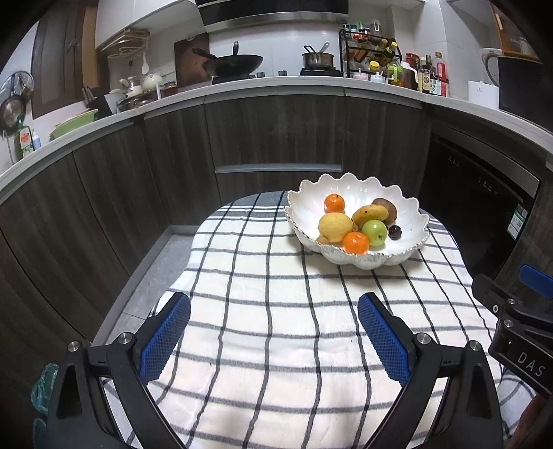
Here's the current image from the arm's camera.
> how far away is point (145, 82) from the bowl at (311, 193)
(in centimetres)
Roughly 144.7 cm.
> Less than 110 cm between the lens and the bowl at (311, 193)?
Yes.
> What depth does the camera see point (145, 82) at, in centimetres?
Roughly 96.8 cm.
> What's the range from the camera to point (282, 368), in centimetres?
Roughly 21.2 cm.
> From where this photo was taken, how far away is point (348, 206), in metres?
Roughly 0.463 m.
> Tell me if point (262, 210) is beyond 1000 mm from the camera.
No.
